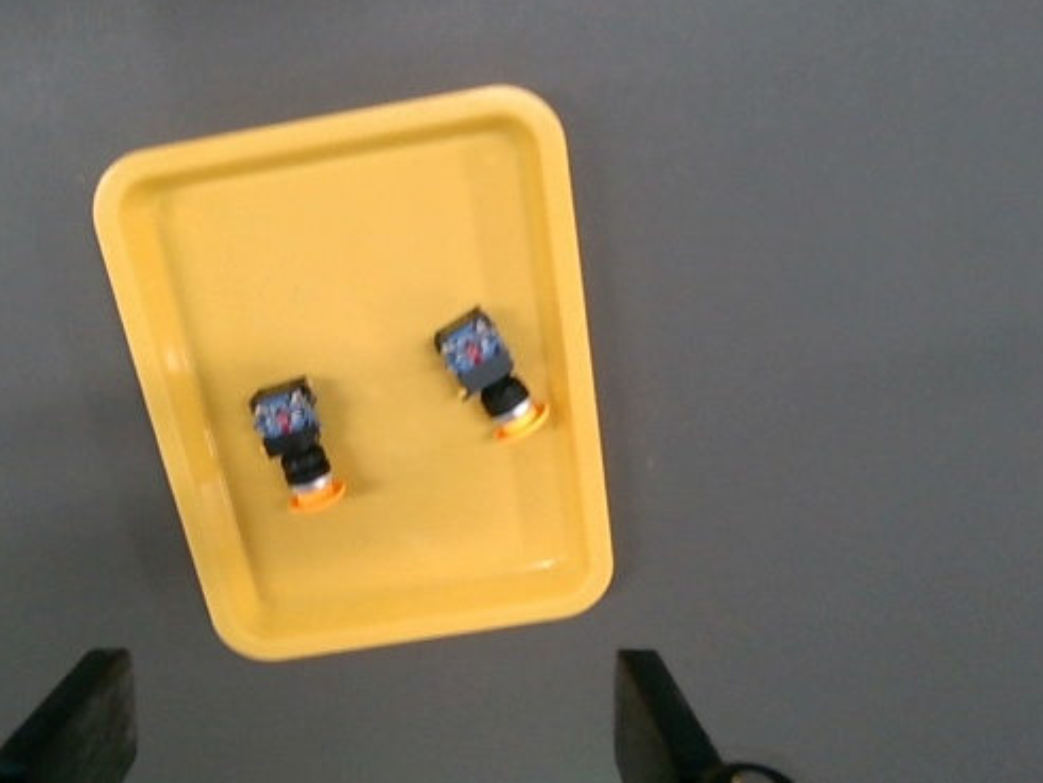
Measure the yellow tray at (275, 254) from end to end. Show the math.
Real size: about 33.4 cm
Opposite edges: (318, 117), (410, 638)
Apparent size = sqrt((410 - 318)^2 + (638 - 117)^2) = 529 px
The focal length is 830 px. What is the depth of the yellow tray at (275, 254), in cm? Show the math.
Depth = focal length * real size / apparent size = 830 * 33.4 / 529 = 52.4 cm
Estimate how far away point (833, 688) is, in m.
0.591
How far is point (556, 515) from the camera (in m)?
0.550
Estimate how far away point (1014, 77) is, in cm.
46.2
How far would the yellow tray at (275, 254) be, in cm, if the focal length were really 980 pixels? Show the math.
Depth = focal length * real size / apparent size = 980 * 33.4 / 529 = 61.9 cm
